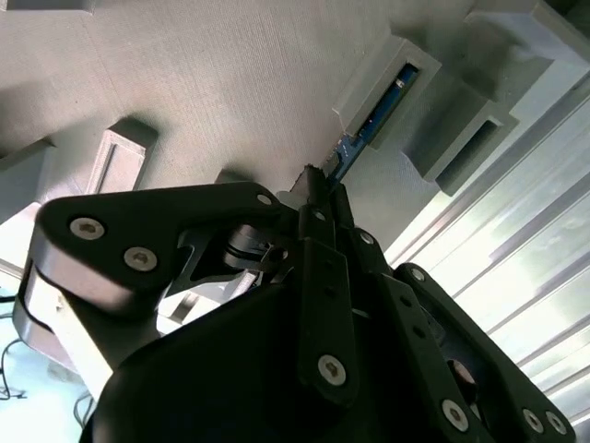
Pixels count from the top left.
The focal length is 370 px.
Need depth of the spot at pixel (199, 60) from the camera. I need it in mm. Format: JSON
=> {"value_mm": 140}
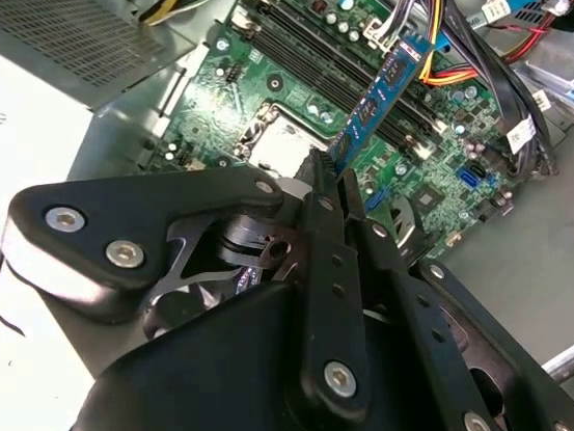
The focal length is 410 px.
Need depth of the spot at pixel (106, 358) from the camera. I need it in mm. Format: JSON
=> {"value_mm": 69}
